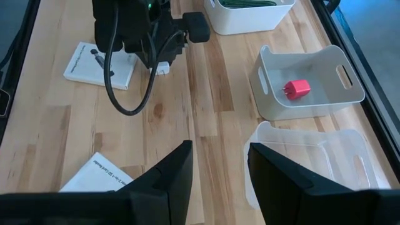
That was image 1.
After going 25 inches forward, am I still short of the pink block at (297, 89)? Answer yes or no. No.
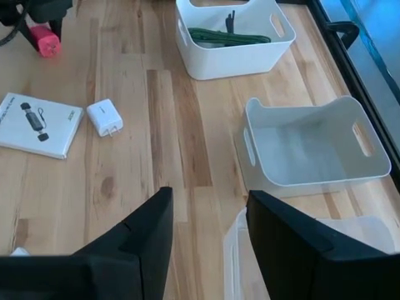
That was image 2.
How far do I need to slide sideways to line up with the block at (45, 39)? Left by 9.2 inches.
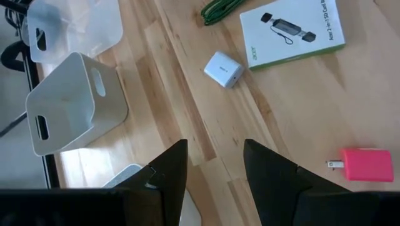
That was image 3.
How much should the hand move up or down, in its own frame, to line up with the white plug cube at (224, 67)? Up by 0.7 inches.
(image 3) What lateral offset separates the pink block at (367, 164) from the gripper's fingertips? Right by 6.6 inches.
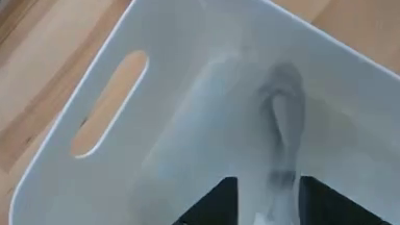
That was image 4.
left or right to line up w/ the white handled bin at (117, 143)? Left.
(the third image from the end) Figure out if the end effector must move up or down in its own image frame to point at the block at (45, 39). Up.
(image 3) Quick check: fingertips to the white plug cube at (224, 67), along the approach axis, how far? ~7.8 inches.
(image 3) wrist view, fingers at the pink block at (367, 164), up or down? Down.
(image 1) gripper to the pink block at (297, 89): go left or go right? Right.
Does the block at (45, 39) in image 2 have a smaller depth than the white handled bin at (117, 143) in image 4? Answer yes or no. No.
